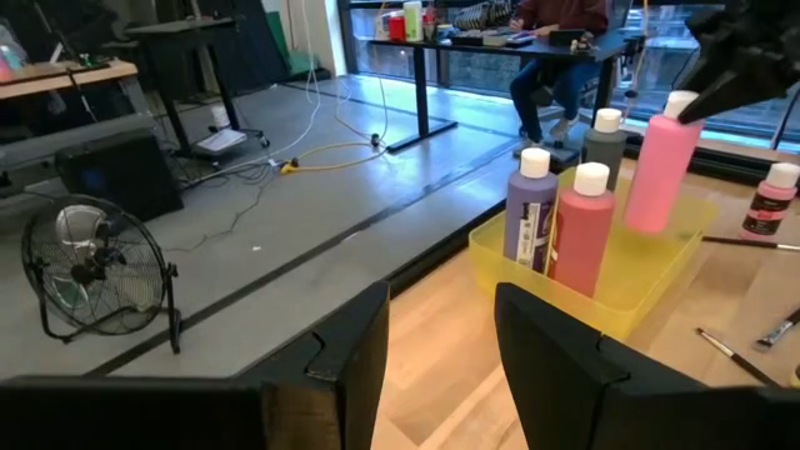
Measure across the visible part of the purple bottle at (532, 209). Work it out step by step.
Actual size ≈ 4.4 cm
Edge pixels: (506, 205), (551, 212)
Apparent size = √((551 − 506)² + (212 − 205)²) = 46 px
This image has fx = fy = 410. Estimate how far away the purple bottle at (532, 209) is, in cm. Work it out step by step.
Depth = focal length × actual size / apparent size = 410 × 4.4 / 46 = 39.2 cm
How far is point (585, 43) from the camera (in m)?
1.90
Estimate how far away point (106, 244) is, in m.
1.50
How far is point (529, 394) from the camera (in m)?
0.08
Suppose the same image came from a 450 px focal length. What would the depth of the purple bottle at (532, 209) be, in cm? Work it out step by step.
Depth = focal length × actual size / apparent size = 450 × 4.4 / 46 = 43.0 cm
